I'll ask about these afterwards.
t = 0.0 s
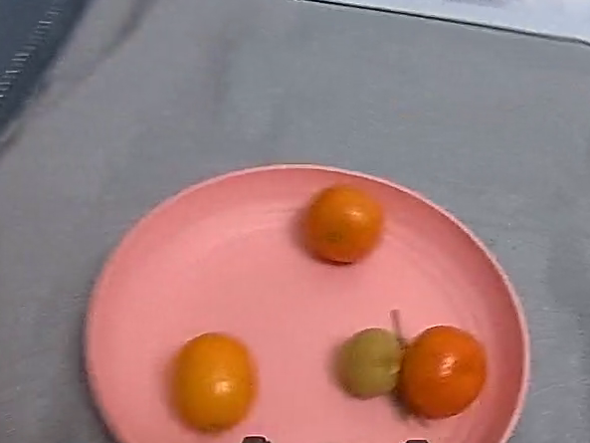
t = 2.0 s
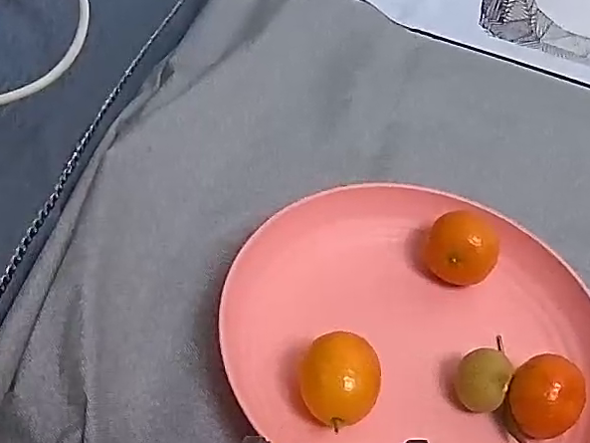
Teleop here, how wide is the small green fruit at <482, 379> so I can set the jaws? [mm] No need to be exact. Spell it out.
Twenty-nine millimetres

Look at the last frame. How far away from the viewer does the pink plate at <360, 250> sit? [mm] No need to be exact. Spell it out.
Three hundred eighty-seven millimetres

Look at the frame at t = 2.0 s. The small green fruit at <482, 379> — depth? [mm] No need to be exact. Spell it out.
Three hundred thirty-two millimetres

